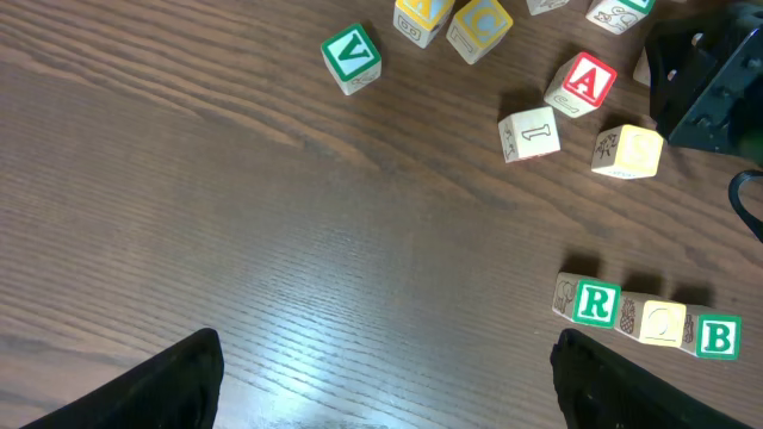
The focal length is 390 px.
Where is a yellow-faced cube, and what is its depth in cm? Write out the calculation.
Pixel: (628, 144)
Opposite edges: (622, 178), (633, 127)
Apparent span = sqrt((633 - 622)^2 + (178 - 127)^2) = 52 px
Real span: about 3.5 cm
Distance from the camera = focal length * real span / apparent span = 390 * 3.5 / 52 = 26.2 cm
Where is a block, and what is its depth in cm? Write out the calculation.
Pixel: (351, 54)
Opposite edges: (331, 72), (373, 46)
Apparent span = sqrt((373 - 331)^2 + (72 - 46)^2) = 49 px
Real span: about 3.2 cm
Distance from the camera = focal length * real span / apparent span = 390 * 3.2 / 49 = 25.5 cm
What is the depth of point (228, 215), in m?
0.28
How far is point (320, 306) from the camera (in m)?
0.28
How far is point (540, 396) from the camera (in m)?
0.29
